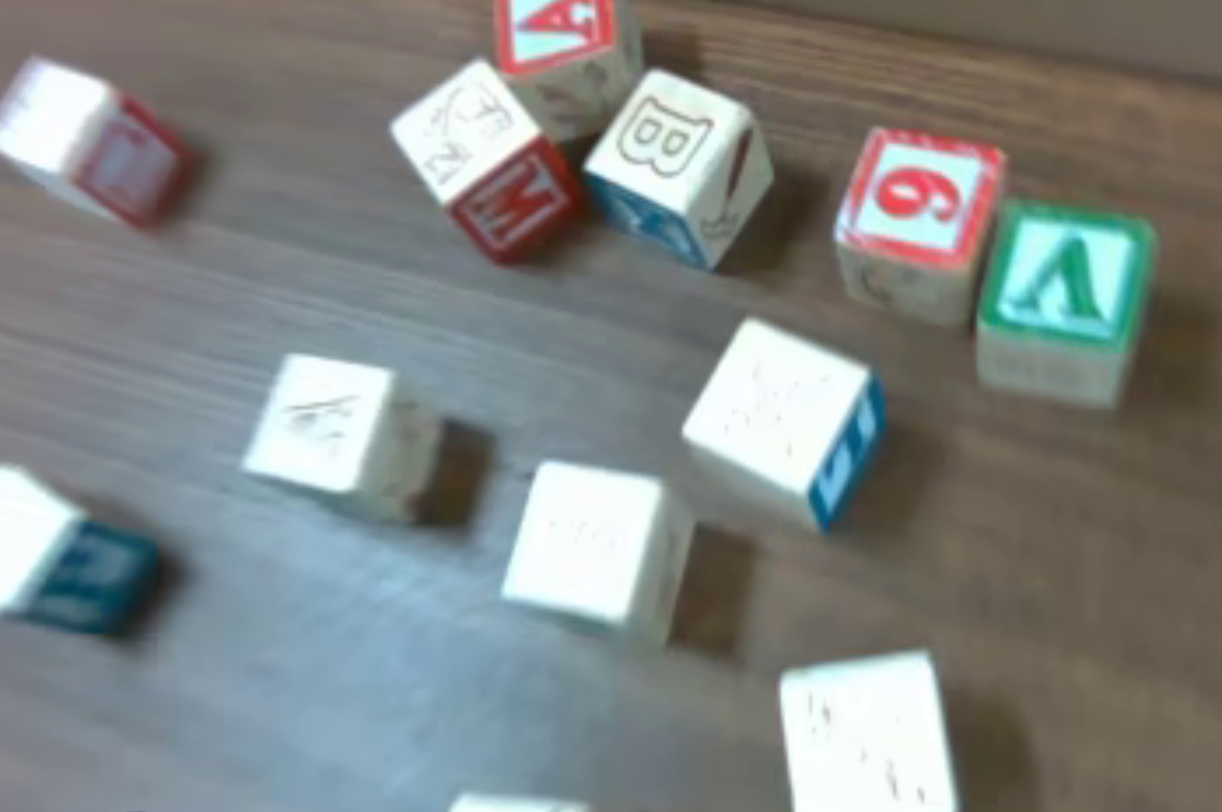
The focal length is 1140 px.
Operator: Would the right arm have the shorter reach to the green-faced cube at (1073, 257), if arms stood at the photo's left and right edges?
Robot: yes
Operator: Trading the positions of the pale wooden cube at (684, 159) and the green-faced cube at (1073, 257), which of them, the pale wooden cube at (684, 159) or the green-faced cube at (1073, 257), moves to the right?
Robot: the pale wooden cube
